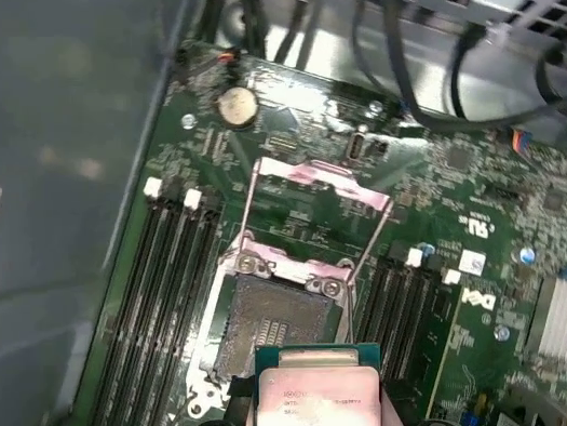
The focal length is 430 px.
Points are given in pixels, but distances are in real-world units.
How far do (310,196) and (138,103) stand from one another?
99mm

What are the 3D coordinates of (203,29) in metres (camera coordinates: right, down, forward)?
(-0.046, -0.106, 0.254)

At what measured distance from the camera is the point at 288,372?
0.143 metres

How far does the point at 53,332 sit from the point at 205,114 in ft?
0.431

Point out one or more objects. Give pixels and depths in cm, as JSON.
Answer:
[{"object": "open socket", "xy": [274, 317], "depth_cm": 22.6}, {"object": "green motherboard", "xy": [491, 238], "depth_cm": 23.4}]

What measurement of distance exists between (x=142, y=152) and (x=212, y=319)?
96 mm

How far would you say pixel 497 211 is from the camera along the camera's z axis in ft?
0.770

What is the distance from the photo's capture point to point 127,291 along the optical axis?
8.95 inches

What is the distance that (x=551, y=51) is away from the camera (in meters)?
0.254

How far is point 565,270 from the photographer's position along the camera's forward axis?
0.757 ft

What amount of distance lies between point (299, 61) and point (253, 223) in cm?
10.0

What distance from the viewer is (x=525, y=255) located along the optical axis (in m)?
0.225

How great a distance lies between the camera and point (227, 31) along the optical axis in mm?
257

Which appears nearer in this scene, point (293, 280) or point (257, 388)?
point (257, 388)

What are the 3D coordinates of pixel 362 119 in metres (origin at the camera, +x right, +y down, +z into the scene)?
(0.044, -0.051, 0.237)

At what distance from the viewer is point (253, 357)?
0.731ft

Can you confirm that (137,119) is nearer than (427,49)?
Yes

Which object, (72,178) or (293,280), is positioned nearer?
(72,178)
